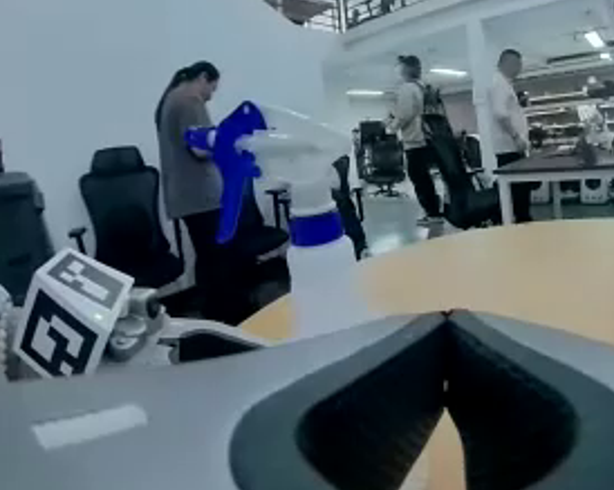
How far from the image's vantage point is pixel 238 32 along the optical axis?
240.0 cm

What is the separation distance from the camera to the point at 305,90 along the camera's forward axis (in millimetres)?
2798

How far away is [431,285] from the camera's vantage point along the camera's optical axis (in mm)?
582

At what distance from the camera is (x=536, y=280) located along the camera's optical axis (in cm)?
46.9

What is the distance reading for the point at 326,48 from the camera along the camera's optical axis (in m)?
4.391

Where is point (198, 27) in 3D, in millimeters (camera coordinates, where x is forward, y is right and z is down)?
(2231, -885, -1443)

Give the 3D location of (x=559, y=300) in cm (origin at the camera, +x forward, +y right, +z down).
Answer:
(39.9, 34.1, 10.1)

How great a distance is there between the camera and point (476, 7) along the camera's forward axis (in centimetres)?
263.4

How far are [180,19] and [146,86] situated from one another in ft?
1.694

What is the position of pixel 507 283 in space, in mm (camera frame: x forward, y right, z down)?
(497, 315, 78)

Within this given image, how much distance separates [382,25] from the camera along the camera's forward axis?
3629 mm

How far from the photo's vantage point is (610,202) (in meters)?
2.075

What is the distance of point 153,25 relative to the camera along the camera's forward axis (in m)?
2.089
